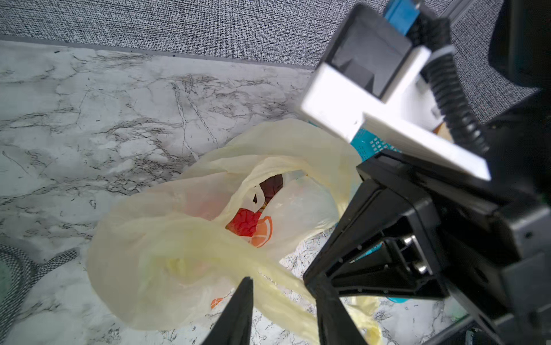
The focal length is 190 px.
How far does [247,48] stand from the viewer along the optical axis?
54.5cm

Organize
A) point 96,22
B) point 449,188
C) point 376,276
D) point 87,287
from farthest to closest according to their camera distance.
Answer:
point 96,22
point 87,287
point 376,276
point 449,188

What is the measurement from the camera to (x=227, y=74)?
0.497m

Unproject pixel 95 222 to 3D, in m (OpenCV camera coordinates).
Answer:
(-0.288, 0.068, 0.298)

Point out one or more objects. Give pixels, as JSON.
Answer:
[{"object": "apple", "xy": [272, 187]}]

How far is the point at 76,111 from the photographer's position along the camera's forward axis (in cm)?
35.3

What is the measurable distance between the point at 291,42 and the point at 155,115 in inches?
16.56

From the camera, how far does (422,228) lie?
93mm

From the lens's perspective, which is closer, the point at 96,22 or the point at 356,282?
the point at 356,282

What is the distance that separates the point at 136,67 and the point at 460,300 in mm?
599

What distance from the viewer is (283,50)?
1.905 ft

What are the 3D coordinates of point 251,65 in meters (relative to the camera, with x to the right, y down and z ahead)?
(-0.083, -0.287, 0.536)

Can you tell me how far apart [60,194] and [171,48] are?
385 mm

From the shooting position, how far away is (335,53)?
0.073 m

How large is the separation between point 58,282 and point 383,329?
0.521 m

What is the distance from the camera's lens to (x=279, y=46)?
0.567m

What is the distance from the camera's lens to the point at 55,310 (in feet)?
0.820

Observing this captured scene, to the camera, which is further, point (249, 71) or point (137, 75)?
point (249, 71)
